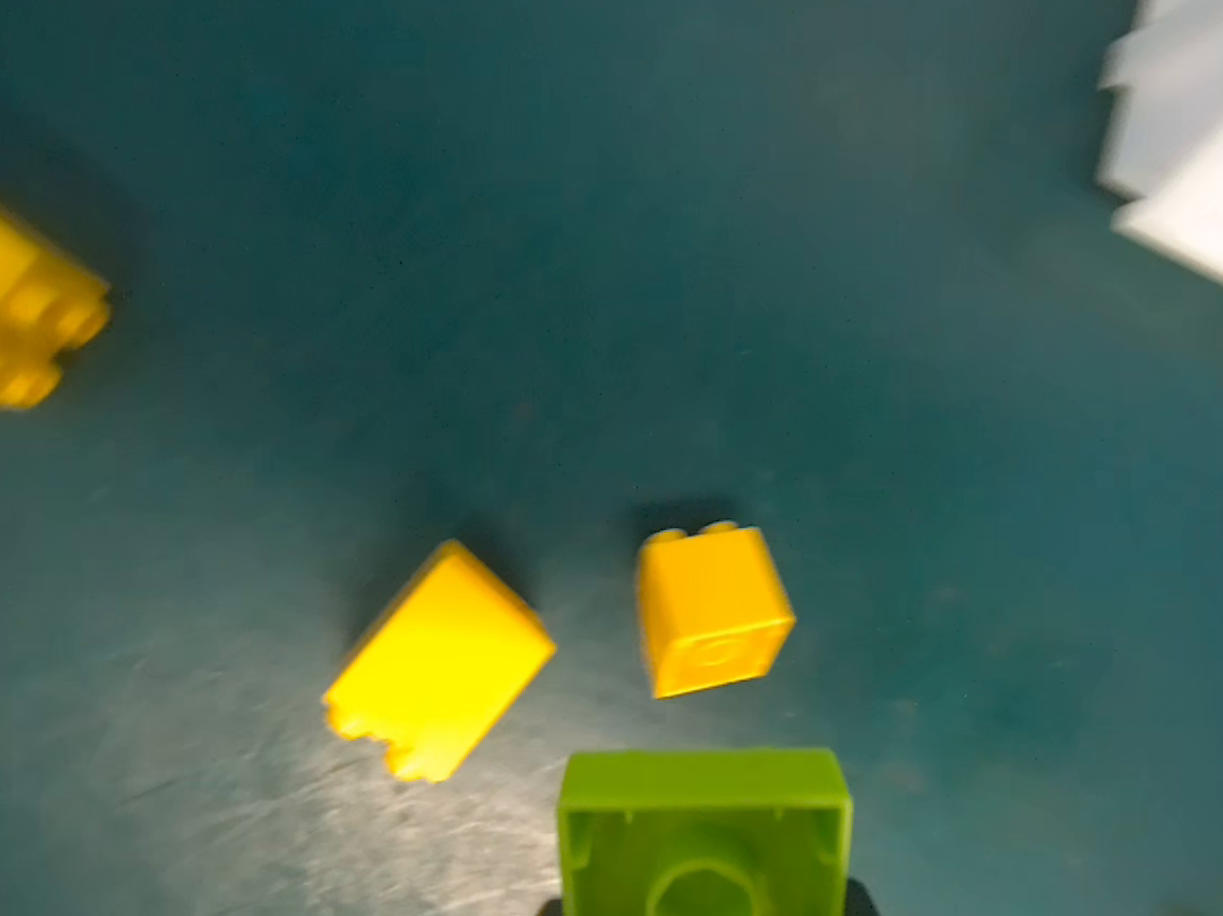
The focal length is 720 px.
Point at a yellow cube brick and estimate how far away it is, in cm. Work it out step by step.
Pixel: (711, 596)
Edges: (698, 534), (730, 682)
Span in the image = √((730 - 698)² + (682 - 534)²) = 151 px
Real span ≈ 3.9 cm
Depth = focal length × real span / span in the image = 720 × 3.9 / 151 = 18.6 cm
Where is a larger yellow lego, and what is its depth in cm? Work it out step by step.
Pixel: (453, 654)
Edges: (379, 622), (497, 719)
Span in the image = √((497 - 379)² + (719 - 622)²) = 153 px
Real span ≈ 3.4 cm
Depth = focal length × real span / span in the image = 720 × 3.4 / 153 = 16.0 cm
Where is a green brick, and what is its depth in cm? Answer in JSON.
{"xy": [704, 842], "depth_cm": 7.5}
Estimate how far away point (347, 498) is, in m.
0.18
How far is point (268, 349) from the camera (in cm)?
17.3
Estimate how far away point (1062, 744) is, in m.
0.26
